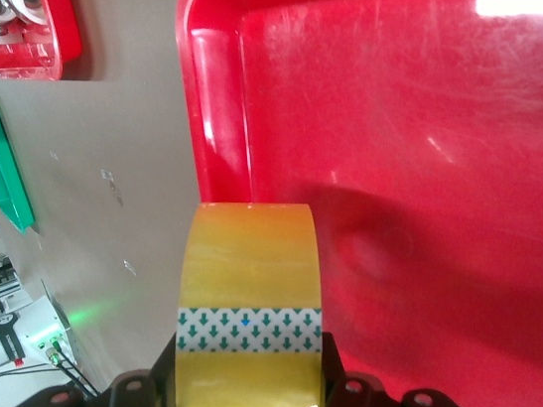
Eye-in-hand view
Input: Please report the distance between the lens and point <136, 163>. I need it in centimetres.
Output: I'd say 39.7 cm.
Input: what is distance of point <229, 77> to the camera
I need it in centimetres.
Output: Point <229, 77> sits about 23.5 cm away.
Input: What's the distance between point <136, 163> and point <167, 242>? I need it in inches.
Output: ~3.4 in
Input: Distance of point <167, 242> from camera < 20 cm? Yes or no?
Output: no
